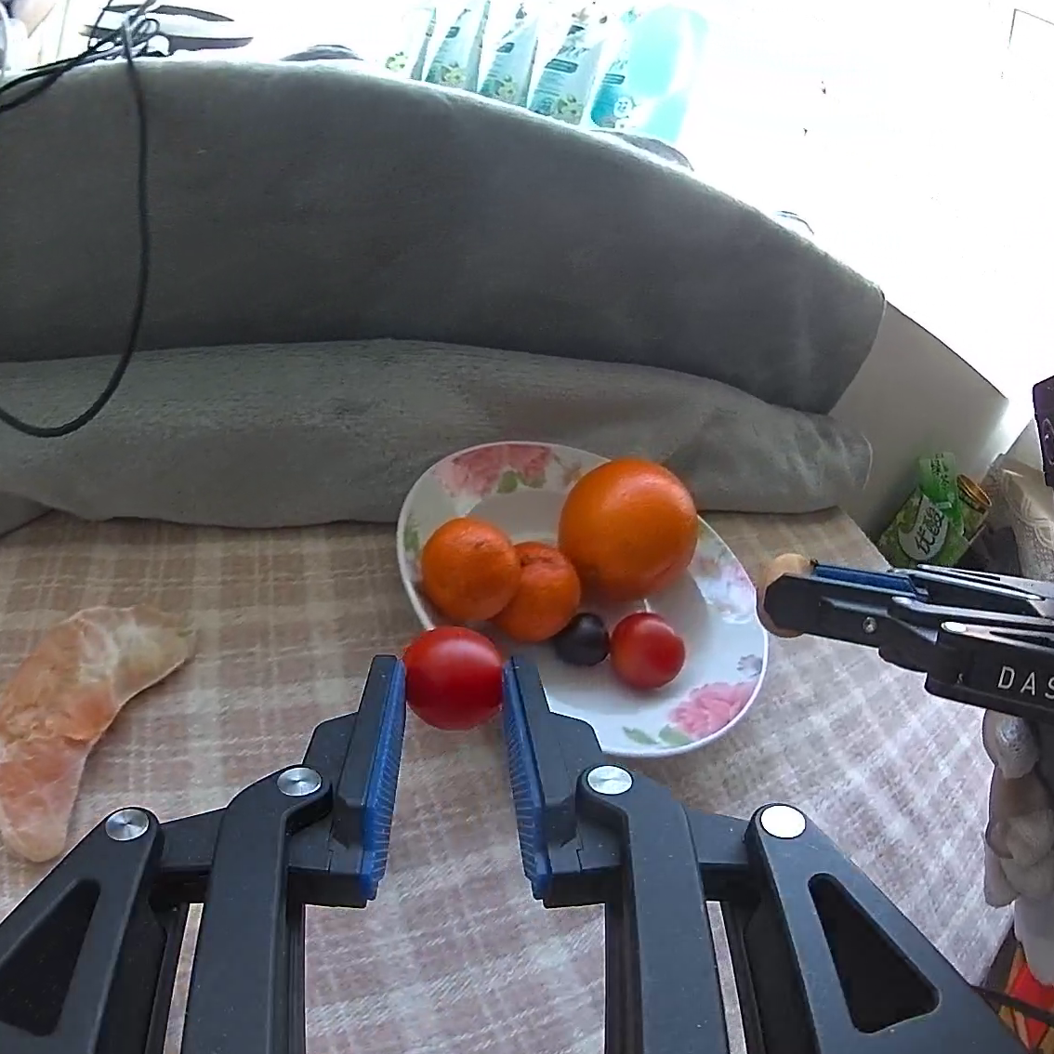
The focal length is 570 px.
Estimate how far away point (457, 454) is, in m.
0.277
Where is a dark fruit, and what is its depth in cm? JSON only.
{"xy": [581, 643], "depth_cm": 22.8}
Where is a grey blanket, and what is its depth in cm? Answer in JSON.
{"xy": [209, 433], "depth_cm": 21.5}
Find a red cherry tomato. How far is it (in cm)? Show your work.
Position in the image: (452, 668)
Opposite edges: (450, 626), (457, 728)
Span in the image = √((457 − 450)² + (728 − 626)²) = 102 px
True span ≈ 2.4 cm
Depth = focal length × true span / span in the image = 570 × 2.4 / 102 = 13.4 cm
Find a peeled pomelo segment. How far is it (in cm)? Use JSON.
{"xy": [100, 655], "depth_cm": 16.5}
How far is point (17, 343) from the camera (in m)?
0.195
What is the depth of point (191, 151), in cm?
17.5
